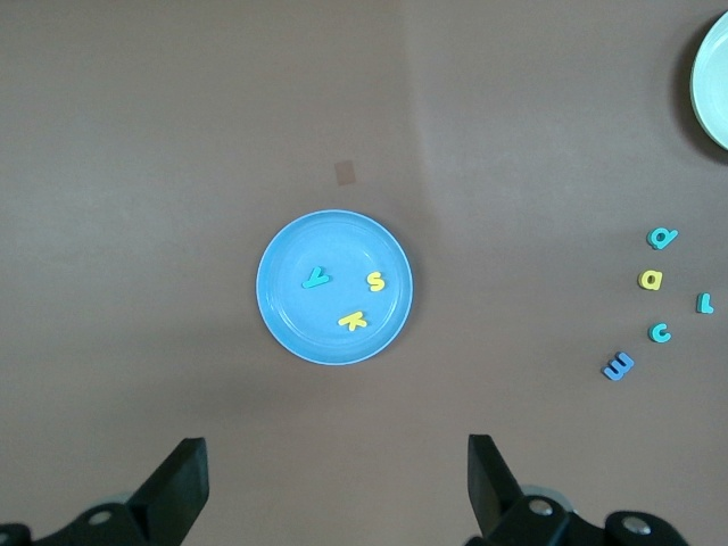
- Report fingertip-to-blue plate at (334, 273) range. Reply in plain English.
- I estimate 41.7 centimeters.
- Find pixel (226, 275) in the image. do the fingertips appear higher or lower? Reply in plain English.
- The fingertips are lower in the image.
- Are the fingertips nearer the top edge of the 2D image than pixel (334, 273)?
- No.
